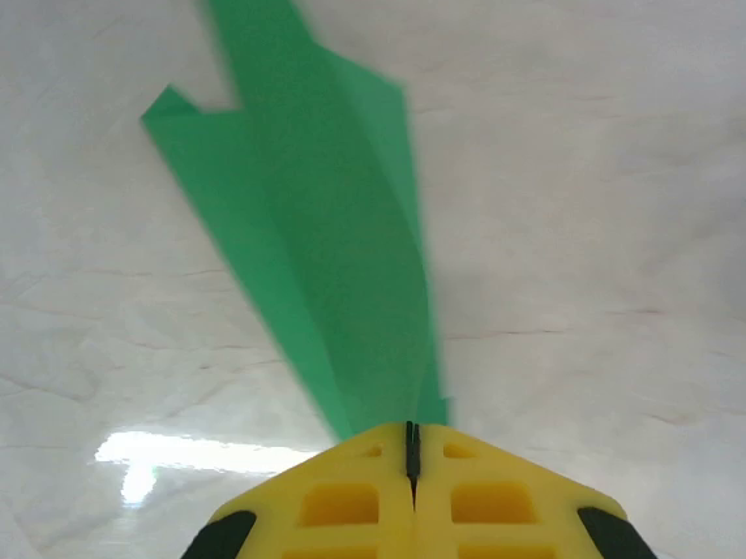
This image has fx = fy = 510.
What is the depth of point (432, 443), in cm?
8.1
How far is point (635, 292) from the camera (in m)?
0.21
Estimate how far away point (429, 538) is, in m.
0.06
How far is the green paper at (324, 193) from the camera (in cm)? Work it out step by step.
True size ≈ 14.9 cm
Endpoints: (208, 1), (439, 383)
Size in pixels = √((439 − 208)² + (383 − 1)²) = 446 px
Depth = focal length × true size ÷ size in pixels = 510 × 14.9 ÷ 446 = 17.0 cm
